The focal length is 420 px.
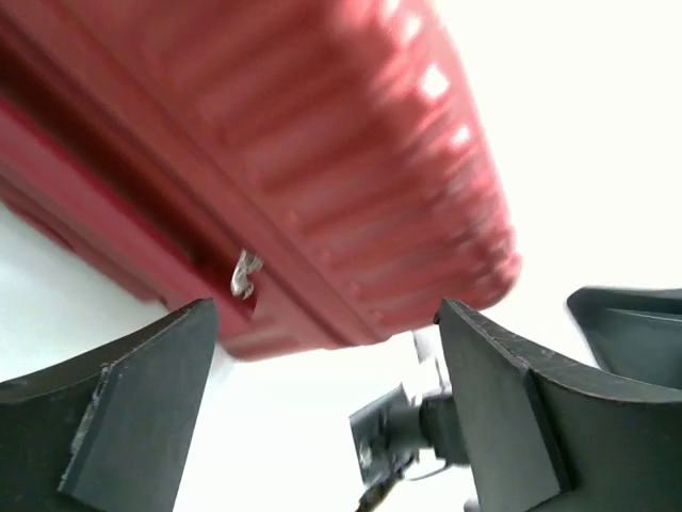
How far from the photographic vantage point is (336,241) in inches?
8.72

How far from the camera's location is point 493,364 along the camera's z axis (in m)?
0.098

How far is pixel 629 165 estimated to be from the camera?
29.69 inches

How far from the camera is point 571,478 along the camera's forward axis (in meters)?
0.068

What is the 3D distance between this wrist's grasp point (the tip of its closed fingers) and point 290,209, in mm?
75

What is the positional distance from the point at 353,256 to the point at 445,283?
0.185 ft

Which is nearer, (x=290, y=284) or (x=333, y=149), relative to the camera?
(x=333, y=149)

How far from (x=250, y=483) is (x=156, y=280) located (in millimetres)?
201

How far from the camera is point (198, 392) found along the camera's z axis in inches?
5.19

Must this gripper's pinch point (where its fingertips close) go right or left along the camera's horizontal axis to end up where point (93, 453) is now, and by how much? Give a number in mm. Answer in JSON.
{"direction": "left", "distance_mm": 41}

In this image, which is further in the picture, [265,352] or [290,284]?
[265,352]

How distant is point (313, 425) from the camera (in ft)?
1.447

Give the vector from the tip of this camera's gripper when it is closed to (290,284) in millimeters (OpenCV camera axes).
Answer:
(-26, -3, 102)

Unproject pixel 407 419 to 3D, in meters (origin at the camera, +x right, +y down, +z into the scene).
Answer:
(0.085, 0.210, 0.553)

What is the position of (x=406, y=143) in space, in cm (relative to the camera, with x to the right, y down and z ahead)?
(2.7, -5.1, 17.9)

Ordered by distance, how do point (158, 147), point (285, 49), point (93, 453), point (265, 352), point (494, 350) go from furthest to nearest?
point (265, 352) → point (158, 147) → point (285, 49) → point (494, 350) → point (93, 453)

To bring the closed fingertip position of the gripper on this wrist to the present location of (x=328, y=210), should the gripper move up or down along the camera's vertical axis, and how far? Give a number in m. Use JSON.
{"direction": "up", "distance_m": 0.042}

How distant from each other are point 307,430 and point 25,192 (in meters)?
0.325

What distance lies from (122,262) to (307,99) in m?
0.165

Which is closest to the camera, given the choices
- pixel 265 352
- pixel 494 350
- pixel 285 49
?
pixel 494 350

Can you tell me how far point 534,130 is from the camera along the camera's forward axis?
81.7 centimetres

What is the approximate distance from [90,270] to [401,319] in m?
0.207

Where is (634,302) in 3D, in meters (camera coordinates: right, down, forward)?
(0.122, 0.017, 0.173)

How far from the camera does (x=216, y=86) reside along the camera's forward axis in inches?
6.61

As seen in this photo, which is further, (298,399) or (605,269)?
(605,269)

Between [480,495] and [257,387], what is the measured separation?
0.987ft

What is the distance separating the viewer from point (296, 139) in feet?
0.592
